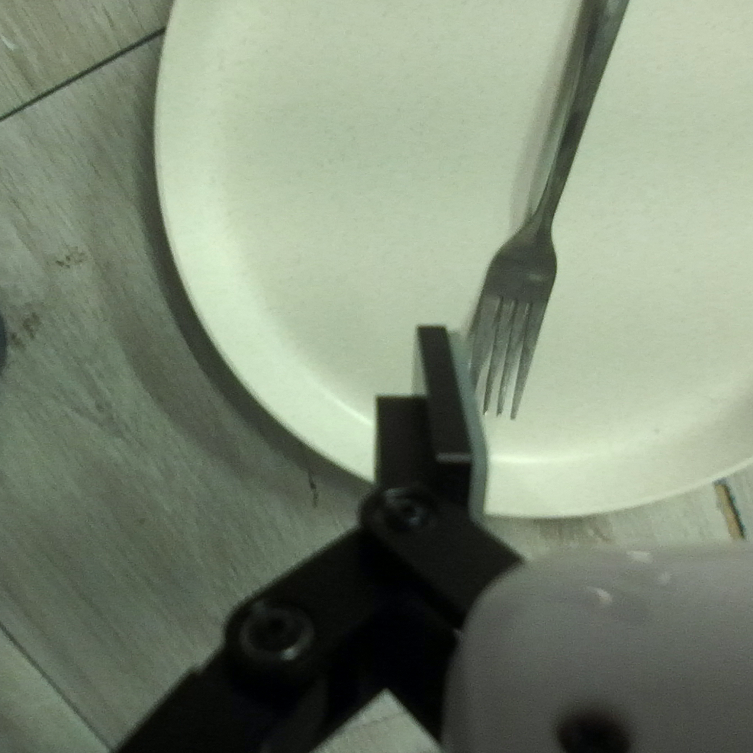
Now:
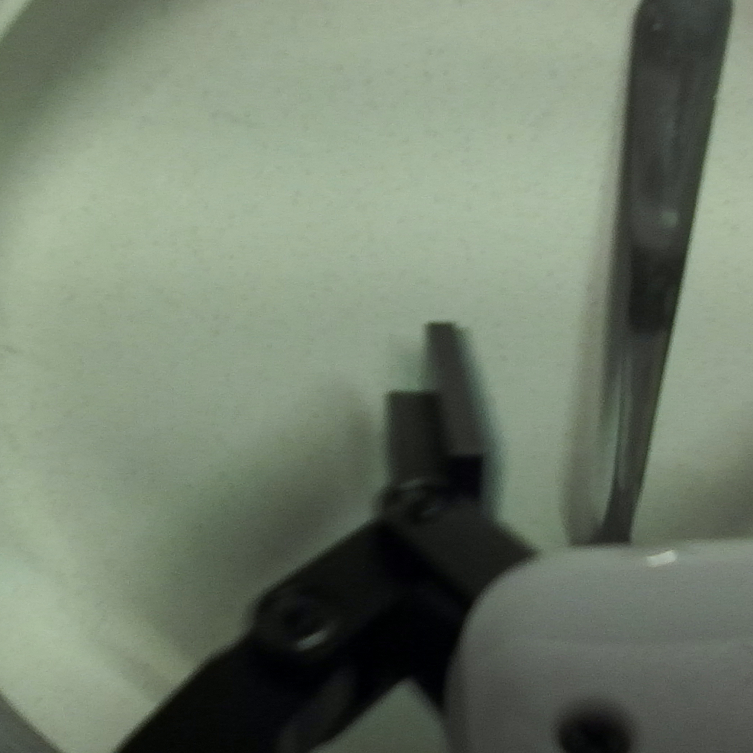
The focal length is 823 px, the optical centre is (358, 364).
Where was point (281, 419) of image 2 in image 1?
[399, 94]
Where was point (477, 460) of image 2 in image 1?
on the gripper
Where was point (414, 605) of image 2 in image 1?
on the gripper
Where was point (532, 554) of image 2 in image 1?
on the gripper
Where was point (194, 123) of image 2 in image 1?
out of view
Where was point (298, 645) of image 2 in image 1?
on the gripper
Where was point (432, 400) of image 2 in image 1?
on the gripper
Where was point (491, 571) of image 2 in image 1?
on the gripper
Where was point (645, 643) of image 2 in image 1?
on the gripper
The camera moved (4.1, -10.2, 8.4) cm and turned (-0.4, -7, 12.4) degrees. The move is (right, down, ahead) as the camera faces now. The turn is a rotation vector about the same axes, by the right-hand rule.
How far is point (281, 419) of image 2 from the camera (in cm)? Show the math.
In image 1: (399, 94)
Lens distortion: small
Corrected for the turn = (399, 94) rotated by (0.4, 7, -12.4) degrees = (440, 72)
Disparity in y = 72 - 419 = -347 px
Pixels from centre = 72 - 364 = -292 px
Depth = (focal length * move down - pixels from centre * move ahead) / disparity = (823 * (-10.2) - (-292) * 8.4) / (-347) = (-8394.6 - (-2452.8)) / (-347) = -5941.8 / (-347) = 17.1 cm
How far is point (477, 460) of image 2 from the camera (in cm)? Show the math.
In image 1: it moves with the camera, so can't triangulate
Depth ~ 11.0 cm
